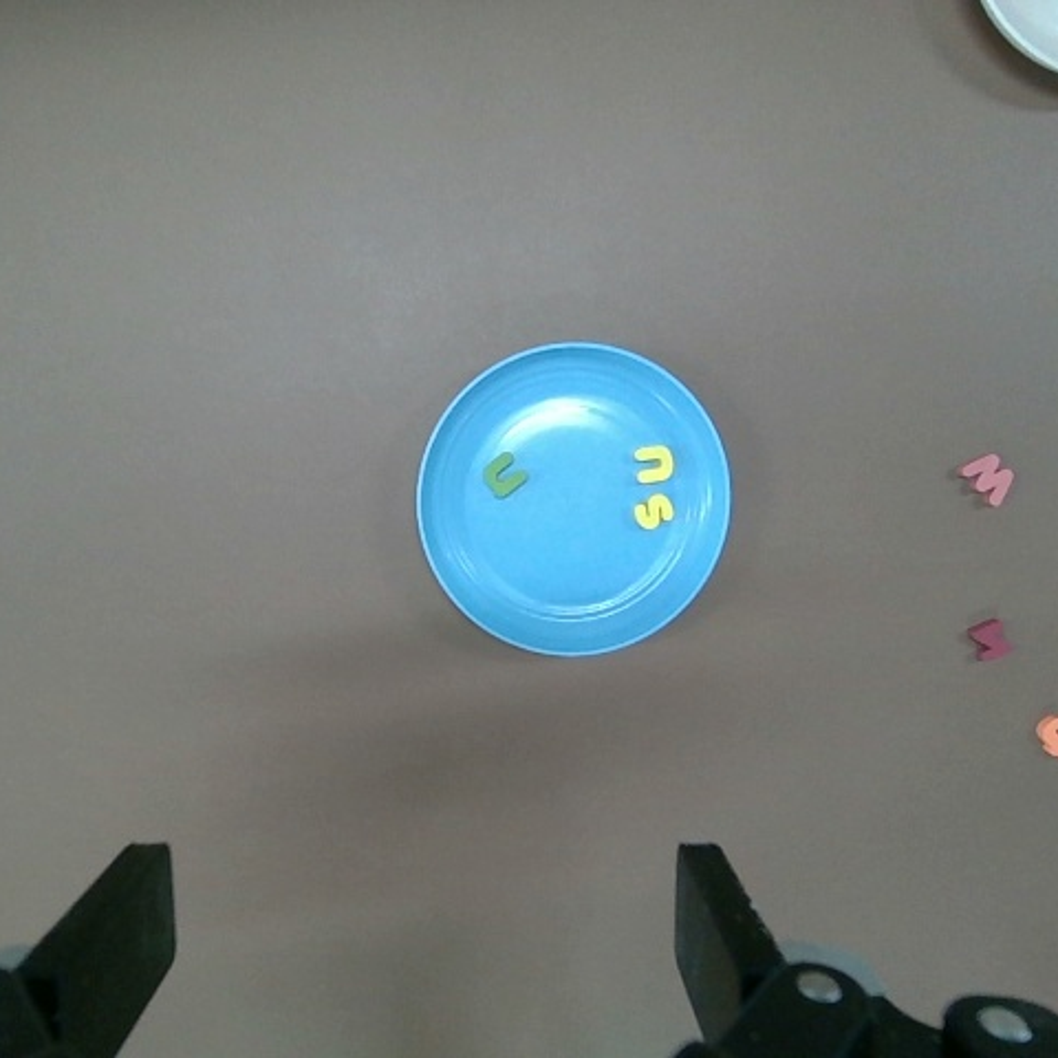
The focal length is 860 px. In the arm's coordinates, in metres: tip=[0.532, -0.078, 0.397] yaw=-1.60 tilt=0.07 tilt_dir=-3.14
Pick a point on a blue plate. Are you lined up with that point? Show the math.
Blue plate: at (574, 472)
Spot straight below the gripper: (463, 538)
Error right in the picture ≈ 0.073 m
Error up in the picture ≈ 0.040 m
Picture right, in the arm's axes = (cos(yaw), sin(yaw)) = (cos(-1.60), sin(-1.60)) = (-0.029, -1.000)
Picture up, in the arm's axes = (-sin(yaw), cos(yaw)) = (1.000, -0.029)
Move = error right · picture right + error up · picture up = 0.073 · (-0.029, -1.000) + 0.040 · (1.000, -0.029) = (0.038, -0.074) m
Target = tip + move = (0.532, -0.078) + (0.038, -0.074) = (0.570, -0.152) m
Length of the move = √(0.038² + (-0.074)²) = 0.083 m
Lined up (within 0.02 m)? 0.083 ≥ 0.02, so no
